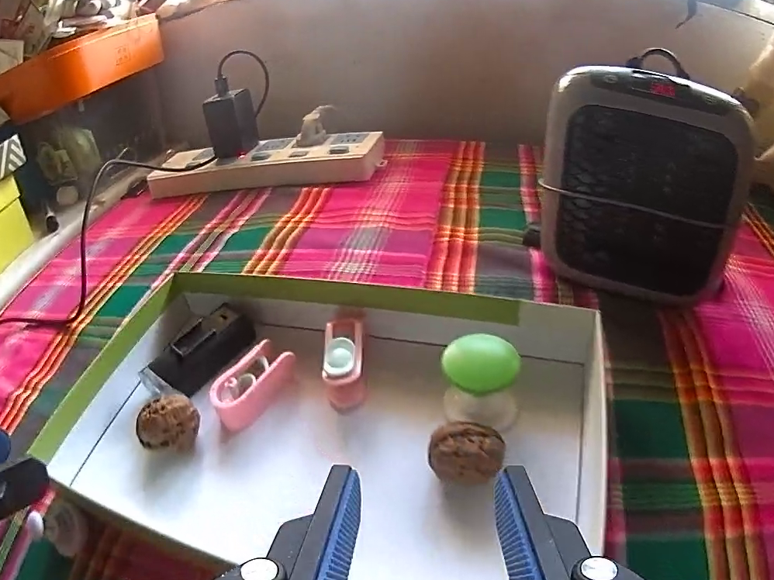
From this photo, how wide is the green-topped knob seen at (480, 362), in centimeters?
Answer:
My estimate is 3.2 centimeters.
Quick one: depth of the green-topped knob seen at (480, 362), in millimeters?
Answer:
Maybe 195 millimeters.
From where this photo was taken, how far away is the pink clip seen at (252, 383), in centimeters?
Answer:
22.2 centimeters.
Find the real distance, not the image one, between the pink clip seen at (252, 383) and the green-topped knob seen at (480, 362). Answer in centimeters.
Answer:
approx 11.0 centimeters
